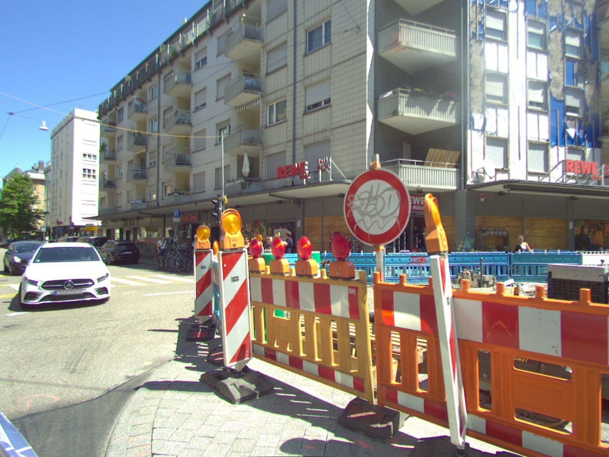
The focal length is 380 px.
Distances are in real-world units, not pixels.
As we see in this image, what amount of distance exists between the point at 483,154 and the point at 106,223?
115 ft

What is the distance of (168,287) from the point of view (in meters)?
13.0

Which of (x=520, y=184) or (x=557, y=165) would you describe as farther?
(x=557, y=165)

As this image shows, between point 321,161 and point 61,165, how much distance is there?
162 ft

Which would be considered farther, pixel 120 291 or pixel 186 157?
pixel 186 157

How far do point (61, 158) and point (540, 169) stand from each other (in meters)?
56.7

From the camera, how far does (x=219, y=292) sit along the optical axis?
11689 mm

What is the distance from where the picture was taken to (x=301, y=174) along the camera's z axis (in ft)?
51.5

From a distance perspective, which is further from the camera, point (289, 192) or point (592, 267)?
point (289, 192)

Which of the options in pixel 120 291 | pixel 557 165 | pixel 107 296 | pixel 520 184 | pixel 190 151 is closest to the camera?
pixel 107 296

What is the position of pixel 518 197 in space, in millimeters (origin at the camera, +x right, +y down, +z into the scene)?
(9325, -1336, 16810)

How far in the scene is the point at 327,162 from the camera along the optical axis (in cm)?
1484

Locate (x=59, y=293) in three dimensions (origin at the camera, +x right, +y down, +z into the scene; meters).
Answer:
(-5.47, 1.42, 8.35)

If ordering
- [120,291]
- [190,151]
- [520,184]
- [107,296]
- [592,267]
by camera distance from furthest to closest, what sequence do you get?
[190,151], [520,184], [120,291], [107,296], [592,267]

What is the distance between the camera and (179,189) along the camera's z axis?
27.9m

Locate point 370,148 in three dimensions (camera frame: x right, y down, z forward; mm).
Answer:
(2679, -3159, 15495)

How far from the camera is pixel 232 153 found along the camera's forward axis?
2096 cm

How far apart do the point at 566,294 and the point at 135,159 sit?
1281 inches

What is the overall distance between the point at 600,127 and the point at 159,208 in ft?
86.3

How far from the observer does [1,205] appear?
61636mm

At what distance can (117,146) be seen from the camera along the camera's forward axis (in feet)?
117

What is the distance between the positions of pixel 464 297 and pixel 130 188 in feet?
99.1

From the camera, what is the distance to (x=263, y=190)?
19.8 meters
